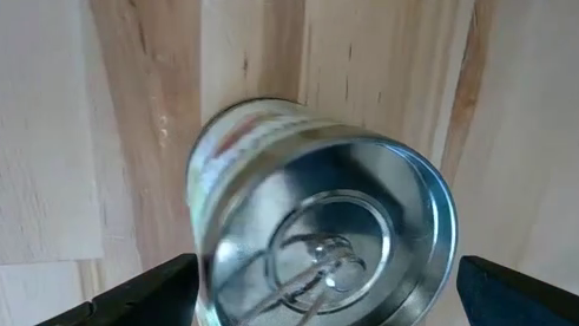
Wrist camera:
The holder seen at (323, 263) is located 0.006 metres from the end effector's fingertips.
